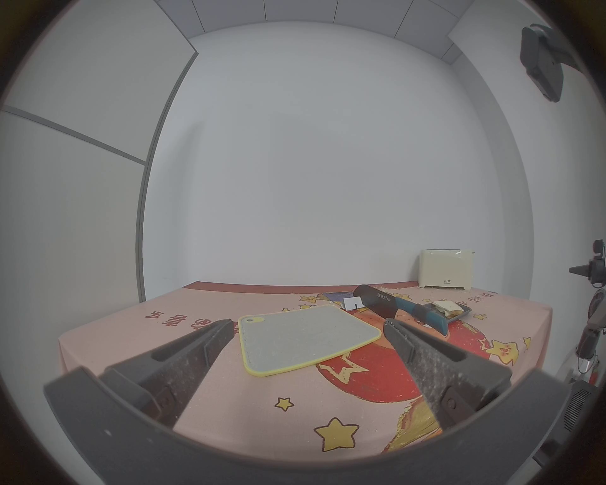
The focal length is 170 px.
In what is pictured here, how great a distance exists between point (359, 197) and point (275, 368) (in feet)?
2.303

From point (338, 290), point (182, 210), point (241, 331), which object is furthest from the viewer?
point (182, 210)

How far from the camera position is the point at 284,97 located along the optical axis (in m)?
0.702

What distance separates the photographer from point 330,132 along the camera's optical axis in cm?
70.7

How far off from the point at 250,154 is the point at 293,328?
28.82 inches

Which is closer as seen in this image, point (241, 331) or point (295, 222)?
point (241, 331)

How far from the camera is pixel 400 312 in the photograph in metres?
0.360

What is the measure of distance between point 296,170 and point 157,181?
75.0cm

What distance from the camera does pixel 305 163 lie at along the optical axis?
699 mm

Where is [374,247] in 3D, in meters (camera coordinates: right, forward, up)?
(0.315, 0.702, -0.020)

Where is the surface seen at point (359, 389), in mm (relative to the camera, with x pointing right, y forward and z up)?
(69, 153, -180)

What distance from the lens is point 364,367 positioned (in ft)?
0.636

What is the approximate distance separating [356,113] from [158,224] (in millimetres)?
1182

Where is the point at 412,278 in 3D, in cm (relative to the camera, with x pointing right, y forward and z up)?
(53.3, 70.7, -17.0)

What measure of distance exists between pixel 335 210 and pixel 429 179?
57.9cm

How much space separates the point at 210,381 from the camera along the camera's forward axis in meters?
0.154

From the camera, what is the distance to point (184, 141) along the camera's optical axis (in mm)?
673

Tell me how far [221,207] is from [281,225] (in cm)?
28.5

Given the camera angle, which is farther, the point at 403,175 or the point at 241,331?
the point at 403,175

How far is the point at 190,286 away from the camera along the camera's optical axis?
0.565m

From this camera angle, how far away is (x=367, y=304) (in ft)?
1.358

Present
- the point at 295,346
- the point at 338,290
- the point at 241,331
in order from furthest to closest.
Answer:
the point at 338,290 → the point at 241,331 → the point at 295,346

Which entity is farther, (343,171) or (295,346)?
(343,171)
